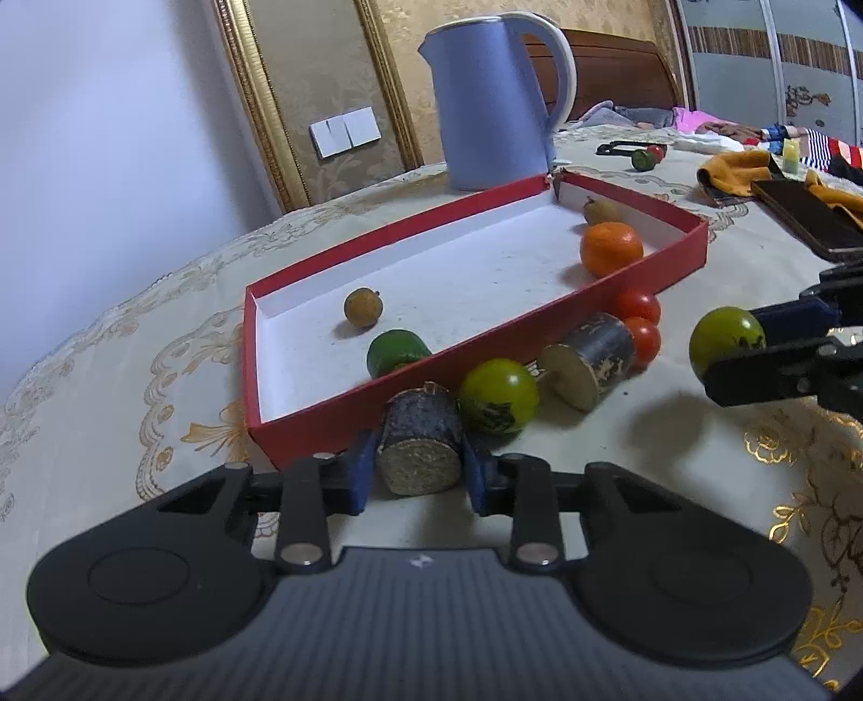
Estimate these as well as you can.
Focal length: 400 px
estimated width of the brown fruit @ [364, 308]: 1.0 in
closest between the brown fruit @ [364, 308] and the red tray: The brown fruit
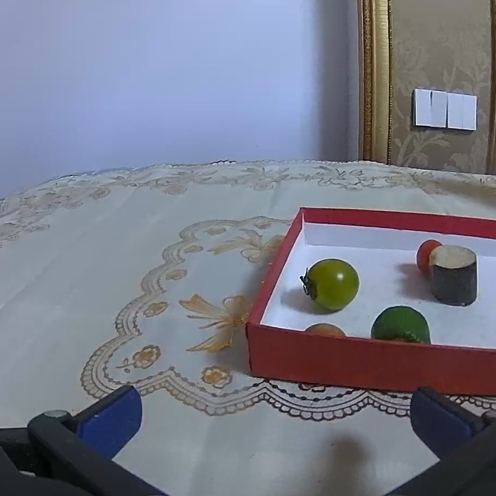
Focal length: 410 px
estimated width of the green tomato @ [331, 283]: 1.3 in
closest between the tray and the small red tomato @ [429, 249]: The tray
